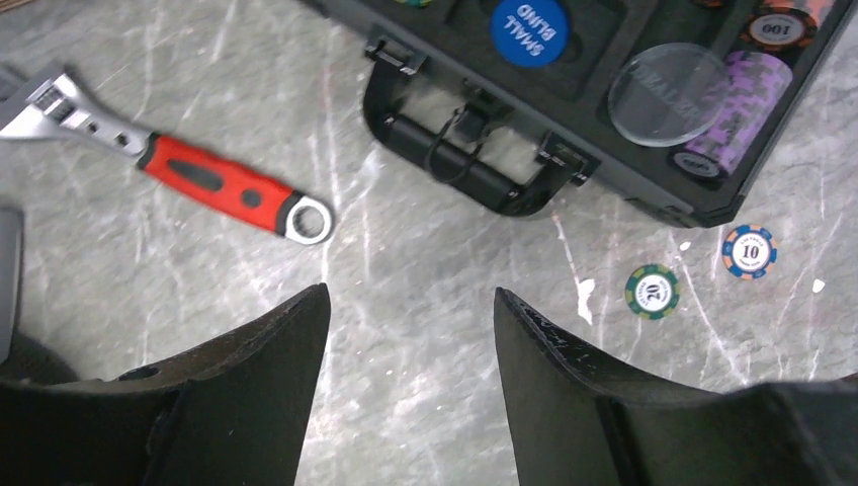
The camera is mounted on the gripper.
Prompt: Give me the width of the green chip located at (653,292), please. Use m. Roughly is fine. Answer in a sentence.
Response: I'd estimate 0.04m.

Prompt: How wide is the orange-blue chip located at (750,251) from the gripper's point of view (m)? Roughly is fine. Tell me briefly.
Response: Looks like 0.04m.

